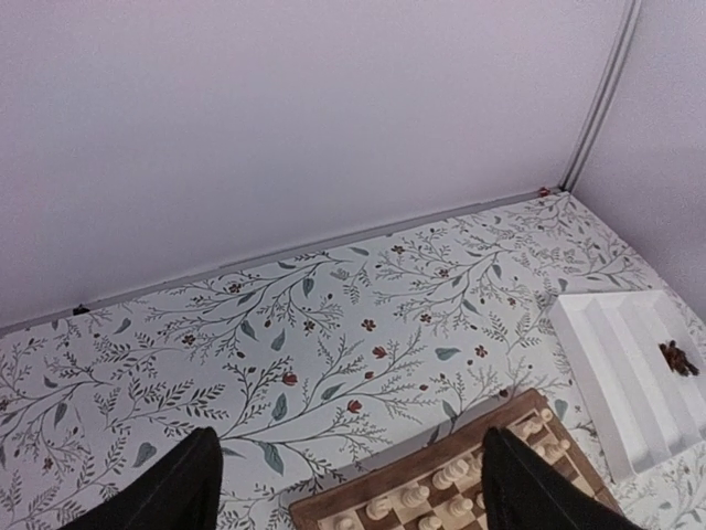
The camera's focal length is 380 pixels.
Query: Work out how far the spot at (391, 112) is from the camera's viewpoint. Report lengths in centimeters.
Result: About 46.4 cm
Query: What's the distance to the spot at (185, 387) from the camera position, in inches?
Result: About 14.1 in
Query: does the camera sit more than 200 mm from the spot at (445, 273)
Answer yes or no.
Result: Yes
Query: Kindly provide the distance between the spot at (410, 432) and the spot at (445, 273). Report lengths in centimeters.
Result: About 24.1 cm
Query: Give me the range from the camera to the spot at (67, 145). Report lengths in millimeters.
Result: About 297 mm
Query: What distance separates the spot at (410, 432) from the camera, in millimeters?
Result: About 352 mm
